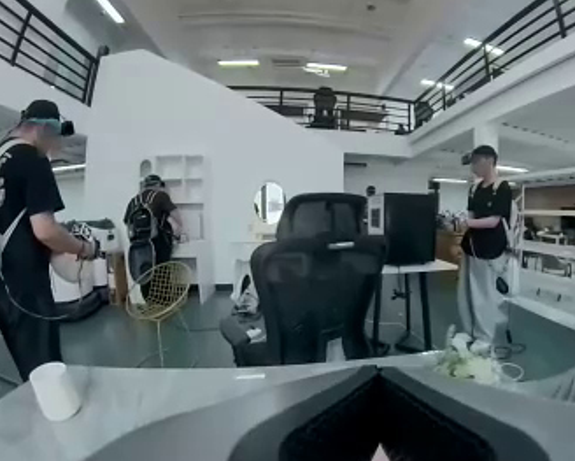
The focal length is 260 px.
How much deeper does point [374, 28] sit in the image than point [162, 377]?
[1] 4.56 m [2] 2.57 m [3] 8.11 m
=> 1
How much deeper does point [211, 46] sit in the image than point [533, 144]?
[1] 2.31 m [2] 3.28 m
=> 2
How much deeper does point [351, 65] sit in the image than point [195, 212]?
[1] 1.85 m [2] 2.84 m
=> 2
